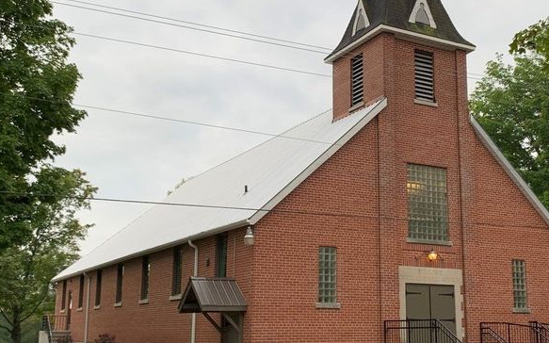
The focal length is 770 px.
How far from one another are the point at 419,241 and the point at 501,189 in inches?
147

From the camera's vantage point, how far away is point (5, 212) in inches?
662

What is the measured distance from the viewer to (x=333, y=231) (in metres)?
21.3

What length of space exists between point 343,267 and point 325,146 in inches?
145

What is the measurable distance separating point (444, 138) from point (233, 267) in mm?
7797

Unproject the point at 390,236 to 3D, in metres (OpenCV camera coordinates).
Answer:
(3.35, 1.89, 22.12)

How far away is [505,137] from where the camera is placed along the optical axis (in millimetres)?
38343

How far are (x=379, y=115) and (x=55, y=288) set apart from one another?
32880 millimetres

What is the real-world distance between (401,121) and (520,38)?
1288 centimetres

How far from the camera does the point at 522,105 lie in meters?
36.3

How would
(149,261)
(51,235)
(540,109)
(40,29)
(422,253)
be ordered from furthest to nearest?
(51,235), (540,109), (149,261), (422,253), (40,29)

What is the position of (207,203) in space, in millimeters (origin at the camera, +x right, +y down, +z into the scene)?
(-2496, 1175, 29384)

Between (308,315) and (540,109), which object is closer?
(308,315)

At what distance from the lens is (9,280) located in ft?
149

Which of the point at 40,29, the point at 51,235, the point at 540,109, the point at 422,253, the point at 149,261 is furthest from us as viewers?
the point at 51,235

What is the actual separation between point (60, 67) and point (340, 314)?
9.76 meters

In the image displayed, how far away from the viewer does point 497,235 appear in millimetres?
23856

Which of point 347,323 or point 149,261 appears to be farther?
point 149,261

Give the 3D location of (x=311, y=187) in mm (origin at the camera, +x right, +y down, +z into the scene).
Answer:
(1021, 425, 21223)

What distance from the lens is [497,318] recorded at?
23130 mm

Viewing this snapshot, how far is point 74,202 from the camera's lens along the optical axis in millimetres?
49407

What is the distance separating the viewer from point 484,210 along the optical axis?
2381 centimetres

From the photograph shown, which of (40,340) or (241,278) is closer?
(241,278)
